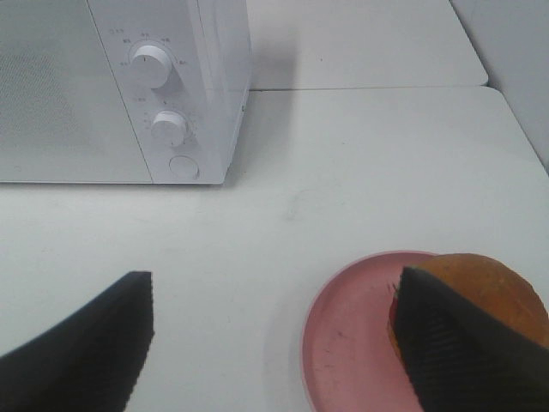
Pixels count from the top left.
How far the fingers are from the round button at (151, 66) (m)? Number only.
0.348
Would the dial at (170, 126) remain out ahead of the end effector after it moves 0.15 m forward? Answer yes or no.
yes
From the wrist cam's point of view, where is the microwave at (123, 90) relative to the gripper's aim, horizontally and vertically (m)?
left: 0.153; up: 0.008
